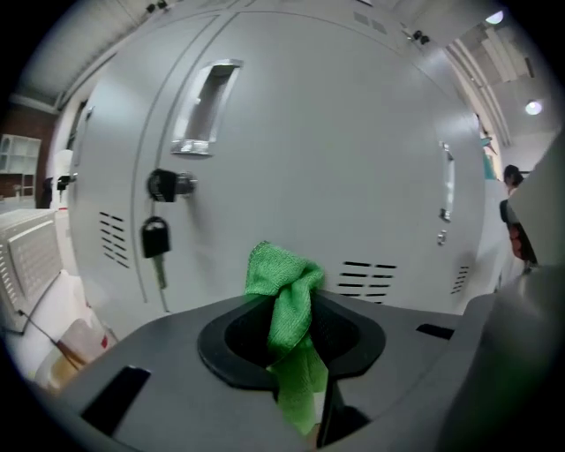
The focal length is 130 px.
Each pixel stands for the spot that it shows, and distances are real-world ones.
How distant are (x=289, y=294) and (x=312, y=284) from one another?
0.79 inches

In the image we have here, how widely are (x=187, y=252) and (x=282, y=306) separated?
0.094m

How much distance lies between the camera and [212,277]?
106 millimetres

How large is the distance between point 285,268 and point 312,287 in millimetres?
26

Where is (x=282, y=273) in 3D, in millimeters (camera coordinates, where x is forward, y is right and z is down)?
(97, -3, 37)

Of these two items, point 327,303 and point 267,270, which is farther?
point 267,270

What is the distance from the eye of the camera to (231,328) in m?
0.055

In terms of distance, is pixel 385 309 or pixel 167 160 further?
pixel 167 160

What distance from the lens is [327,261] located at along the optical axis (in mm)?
111

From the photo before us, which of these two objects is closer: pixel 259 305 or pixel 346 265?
pixel 259 305

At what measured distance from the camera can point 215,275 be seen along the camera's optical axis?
0.347ft

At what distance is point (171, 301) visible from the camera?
0.339 feet

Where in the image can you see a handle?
(202, 109)

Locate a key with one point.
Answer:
[155,237]

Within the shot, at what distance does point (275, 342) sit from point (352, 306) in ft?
0.204

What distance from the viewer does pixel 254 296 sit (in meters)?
0.094

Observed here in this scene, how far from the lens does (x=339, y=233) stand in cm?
11.0

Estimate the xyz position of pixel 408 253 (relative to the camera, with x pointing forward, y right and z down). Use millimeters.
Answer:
(117, 138, 32)

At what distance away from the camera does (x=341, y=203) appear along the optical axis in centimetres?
10.8

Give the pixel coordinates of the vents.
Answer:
(365, 274)
